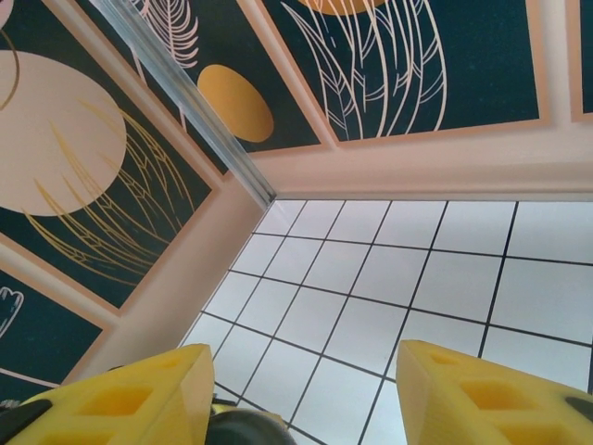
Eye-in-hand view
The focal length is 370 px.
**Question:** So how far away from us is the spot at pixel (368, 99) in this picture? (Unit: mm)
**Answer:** 559 millimetres

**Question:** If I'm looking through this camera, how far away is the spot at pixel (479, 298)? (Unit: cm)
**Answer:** 46.1 centimetres

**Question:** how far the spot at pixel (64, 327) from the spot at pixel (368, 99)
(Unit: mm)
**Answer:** 625 millimetres

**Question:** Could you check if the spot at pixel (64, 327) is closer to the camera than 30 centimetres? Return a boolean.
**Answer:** false

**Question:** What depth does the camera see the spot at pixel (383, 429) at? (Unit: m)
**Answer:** 0.420 metres

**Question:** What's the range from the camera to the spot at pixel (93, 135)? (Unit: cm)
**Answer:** 63.5 centimetres

